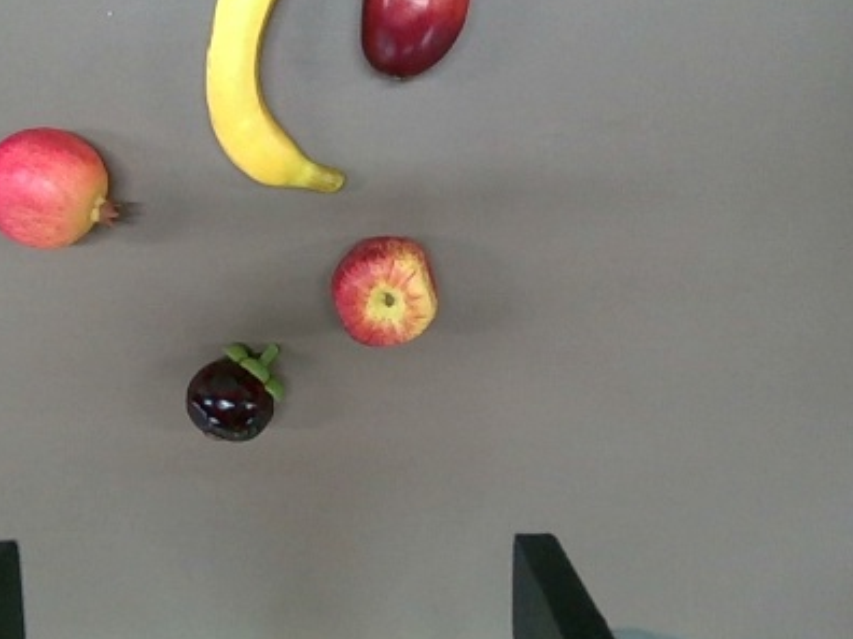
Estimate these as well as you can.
how wide the apple seen at [384, 276] is?

6.6 cm

So how far away from us is the banana in this picture?

53.2 cm

Estimate depth: the apple seen at [384, 276].

52.8 cm

